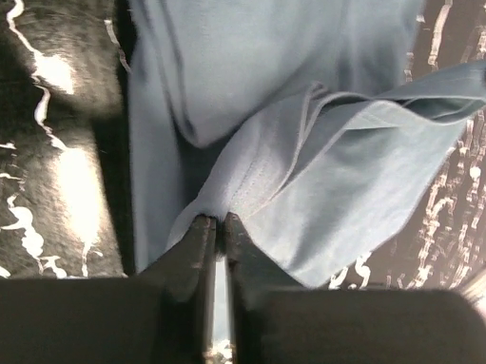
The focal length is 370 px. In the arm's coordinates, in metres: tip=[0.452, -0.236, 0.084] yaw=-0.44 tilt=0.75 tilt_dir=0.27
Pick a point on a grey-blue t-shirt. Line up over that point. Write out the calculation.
Grey-blue t-shirt: at (301, 85)
Spot straight below the gripper: (156, 172)
Offset right in the picture ≈ 0.095 m
Offset up in the picture ≈ 0.038 m
Picture right, in the arm's axes = (cos(yaw), sin(yaw)) = (cos(-0.44), sin(-0.44)) = (0.905, -0.426)
Picture up, in the arm's axes = (-sin(yaw), cos(yaw)) = (0.426, 0.905)
Move = offset right × picture right + offset up × picture up = 0.095 × (0.905, -0.426) + 0.038 × (0.426, 0.905) = (0.102, -0.006) m
New position = tip + move = (0.452, -0.236) + (0.102, -0.006) = (0.554, -0.242) m
Length of the move = √(0.102² + (-0.006)²) = 0.102 m
Already lined up (within 0.02 m)? 0.102 ≥ 0.02, so no
